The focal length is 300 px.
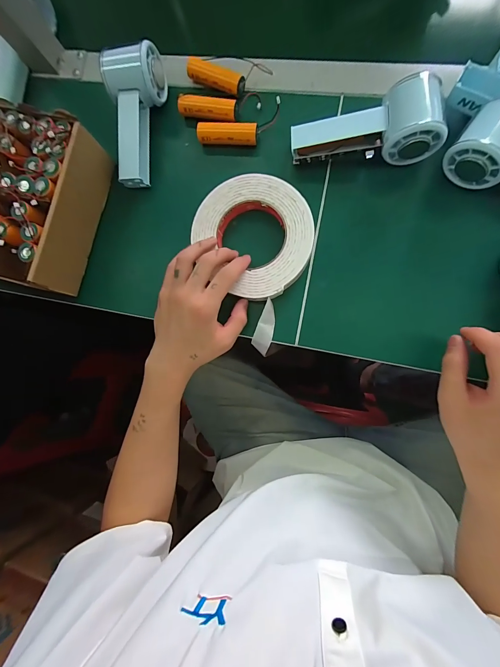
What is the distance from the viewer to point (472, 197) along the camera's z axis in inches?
12.43

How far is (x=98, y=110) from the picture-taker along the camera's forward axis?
49.9cm

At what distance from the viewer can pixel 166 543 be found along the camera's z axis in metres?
0.34

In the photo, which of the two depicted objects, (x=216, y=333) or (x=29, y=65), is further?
(x=29, y=65)

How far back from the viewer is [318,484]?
38.5 centimetres

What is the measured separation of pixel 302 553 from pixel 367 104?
0.49 m

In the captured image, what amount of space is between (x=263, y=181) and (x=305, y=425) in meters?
0.40

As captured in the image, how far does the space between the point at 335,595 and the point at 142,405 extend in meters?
0.26

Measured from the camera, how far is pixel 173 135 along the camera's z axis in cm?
38.2

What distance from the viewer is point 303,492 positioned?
0.37m

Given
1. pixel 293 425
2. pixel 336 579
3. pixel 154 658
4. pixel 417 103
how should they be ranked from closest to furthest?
1. pixel 154 658
2. pixel 336 579
3. pixel 417 103
4. pixel 293 425

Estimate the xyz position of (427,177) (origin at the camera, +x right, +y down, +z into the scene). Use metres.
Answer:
(0.192, -0.170, 0.327)

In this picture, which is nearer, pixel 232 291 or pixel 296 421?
pixel 232 291

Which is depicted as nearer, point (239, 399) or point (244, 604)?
point (244, 604)

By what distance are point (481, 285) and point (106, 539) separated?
50.1 centimetres

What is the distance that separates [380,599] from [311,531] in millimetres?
94

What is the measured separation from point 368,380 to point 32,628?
30.85 inches

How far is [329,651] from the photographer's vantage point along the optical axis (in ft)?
0.66

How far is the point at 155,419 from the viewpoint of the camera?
1.155ft

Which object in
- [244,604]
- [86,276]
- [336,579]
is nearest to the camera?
[244,604]

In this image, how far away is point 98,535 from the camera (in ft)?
1.13

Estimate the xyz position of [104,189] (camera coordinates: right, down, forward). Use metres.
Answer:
(-0.183, -0.181, 0.378)

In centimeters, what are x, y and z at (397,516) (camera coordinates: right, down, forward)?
(20.0, 24.7, 40.7)
